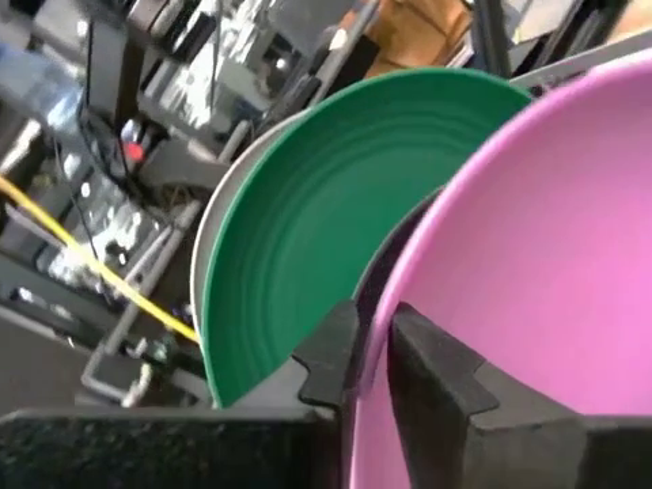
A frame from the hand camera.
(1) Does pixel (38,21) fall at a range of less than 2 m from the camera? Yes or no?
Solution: No
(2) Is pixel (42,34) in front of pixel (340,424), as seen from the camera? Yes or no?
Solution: No
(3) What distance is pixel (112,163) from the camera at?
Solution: 0.47 m
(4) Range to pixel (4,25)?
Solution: 2.27 m
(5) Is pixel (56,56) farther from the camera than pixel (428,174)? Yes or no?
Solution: Yes
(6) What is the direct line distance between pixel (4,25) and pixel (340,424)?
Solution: 3.03 m
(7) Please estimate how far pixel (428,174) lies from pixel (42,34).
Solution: 2.86 m
